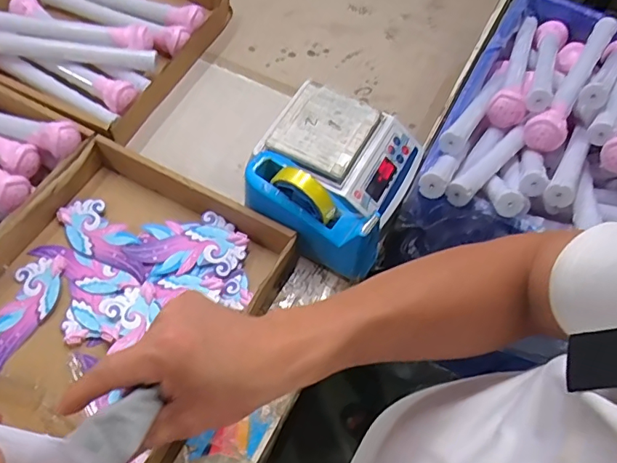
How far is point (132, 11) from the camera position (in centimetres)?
91.3

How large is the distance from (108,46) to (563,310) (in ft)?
2.602

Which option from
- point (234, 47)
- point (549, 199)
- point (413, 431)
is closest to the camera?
point (413, 431)

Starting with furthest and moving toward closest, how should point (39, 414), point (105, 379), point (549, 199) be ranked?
point (549, 199), point (39, 414), point (105, 379)

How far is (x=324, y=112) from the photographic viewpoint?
74.1 centimetres

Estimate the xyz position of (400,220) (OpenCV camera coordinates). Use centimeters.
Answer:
(14.0, -1.5, 75.0)

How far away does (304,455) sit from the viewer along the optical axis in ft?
3.831

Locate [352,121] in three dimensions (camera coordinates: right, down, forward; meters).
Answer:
(0.065, -0.161, 0.733)

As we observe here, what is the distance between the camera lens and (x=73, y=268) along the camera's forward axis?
0.668 metres

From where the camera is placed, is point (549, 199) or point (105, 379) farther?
point (549, 199)

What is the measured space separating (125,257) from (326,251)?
0.922ft

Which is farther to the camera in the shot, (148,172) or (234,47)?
(234,47)

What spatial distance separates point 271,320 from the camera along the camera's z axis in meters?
0.303

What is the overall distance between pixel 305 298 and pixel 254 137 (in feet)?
0.967

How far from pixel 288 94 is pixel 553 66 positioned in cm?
44.6

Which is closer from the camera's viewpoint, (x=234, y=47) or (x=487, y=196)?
(x=487, y=196)

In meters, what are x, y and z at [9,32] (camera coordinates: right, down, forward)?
(-0.502, -0.331, 0.827)

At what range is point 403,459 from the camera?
34.0 cm

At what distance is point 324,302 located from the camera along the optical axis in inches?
12.84

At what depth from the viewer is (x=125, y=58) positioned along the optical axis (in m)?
0.811

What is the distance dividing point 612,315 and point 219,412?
8.77 inches

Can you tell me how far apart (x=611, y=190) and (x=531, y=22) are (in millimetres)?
387

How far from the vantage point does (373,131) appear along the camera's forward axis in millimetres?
746
